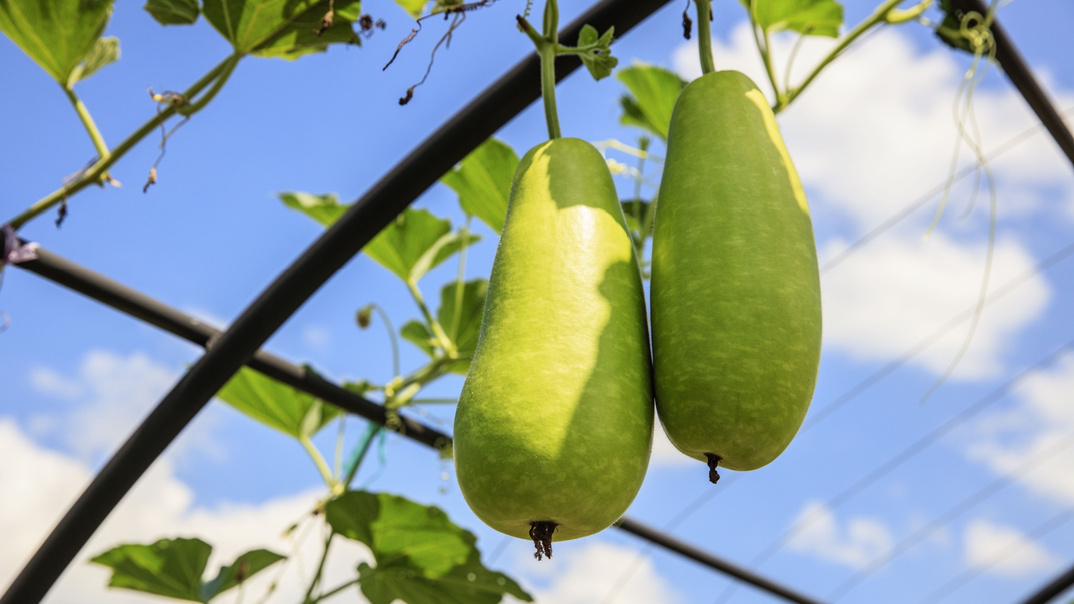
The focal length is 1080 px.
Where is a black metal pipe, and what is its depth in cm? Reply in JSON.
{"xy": [206, 334], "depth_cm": 120.9}
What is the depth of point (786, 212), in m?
0.694
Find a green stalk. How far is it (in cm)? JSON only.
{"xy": [549, 80], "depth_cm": 80.5}
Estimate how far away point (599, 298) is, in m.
0.677
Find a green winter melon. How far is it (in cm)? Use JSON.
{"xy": [557, 358], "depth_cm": 65.2}
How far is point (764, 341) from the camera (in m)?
0.649
